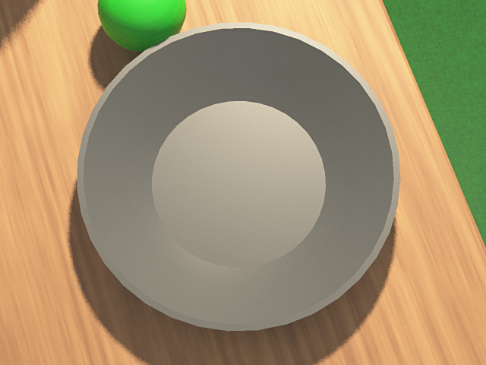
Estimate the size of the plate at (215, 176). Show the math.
Actual span: about 14.7 cm
Opposite edges: (77, 176), (399, 176)
Apparent span = 399 - 77 = 322 px
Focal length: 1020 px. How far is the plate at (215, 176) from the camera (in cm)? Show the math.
Distance = focal length * actual span / apparent span = 1020 * 14.7 / 322 = 46.6 cm
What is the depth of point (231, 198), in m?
0.482
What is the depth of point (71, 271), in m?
0.476
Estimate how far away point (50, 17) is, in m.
0.515
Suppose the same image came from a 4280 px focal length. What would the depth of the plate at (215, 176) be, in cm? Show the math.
Distance = focal length * actual span / apparent span = 4280 * 14.7 / 322 = 195.4 cm
